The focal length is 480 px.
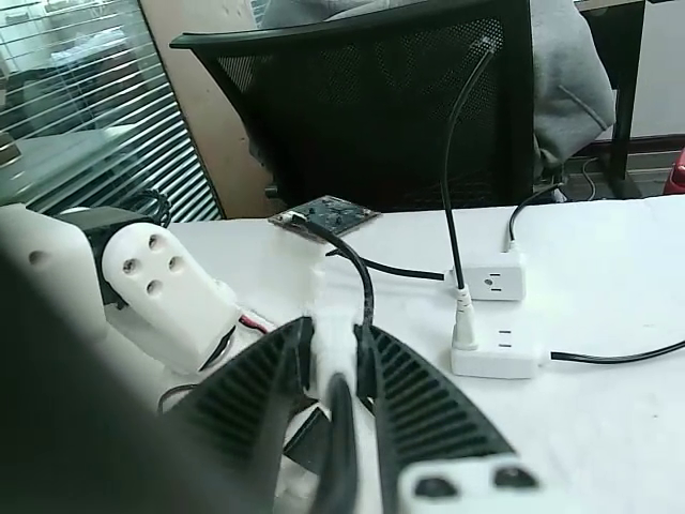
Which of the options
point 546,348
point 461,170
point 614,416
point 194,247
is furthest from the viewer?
point 461,170

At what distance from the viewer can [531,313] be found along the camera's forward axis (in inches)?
12.78

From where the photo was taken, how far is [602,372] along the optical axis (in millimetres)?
274

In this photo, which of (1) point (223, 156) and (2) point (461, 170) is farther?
(1) point (223, 156)

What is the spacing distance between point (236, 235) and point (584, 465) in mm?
386

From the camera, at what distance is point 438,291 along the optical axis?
36.2 cm

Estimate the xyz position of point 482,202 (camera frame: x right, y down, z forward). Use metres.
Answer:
(0.200, -0.085, 0.750)

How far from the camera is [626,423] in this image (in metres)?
0.245

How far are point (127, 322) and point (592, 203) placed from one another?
387 mm

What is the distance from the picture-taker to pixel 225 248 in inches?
19.30

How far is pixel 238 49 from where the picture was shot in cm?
67.4

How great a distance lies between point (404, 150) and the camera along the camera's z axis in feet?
2.293

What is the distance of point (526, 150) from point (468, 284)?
40.9cm

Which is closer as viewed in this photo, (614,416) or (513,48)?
(614,416)

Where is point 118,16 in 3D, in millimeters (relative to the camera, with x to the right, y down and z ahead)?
(-489, -502, 1007)

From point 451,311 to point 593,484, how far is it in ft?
0.468

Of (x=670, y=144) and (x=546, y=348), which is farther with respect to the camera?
(x=670, y=144)

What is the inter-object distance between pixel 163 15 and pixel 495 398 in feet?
3.568

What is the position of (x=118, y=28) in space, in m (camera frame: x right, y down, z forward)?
(-0.490, -0.478, 1.009)

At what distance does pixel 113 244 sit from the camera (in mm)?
161

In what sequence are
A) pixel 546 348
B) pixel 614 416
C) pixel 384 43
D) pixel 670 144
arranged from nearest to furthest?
pixel 614 416
pixel 546 348
pixel 384 43
pixel 670 144

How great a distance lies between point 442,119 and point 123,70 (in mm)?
757

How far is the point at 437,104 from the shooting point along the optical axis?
0.634m
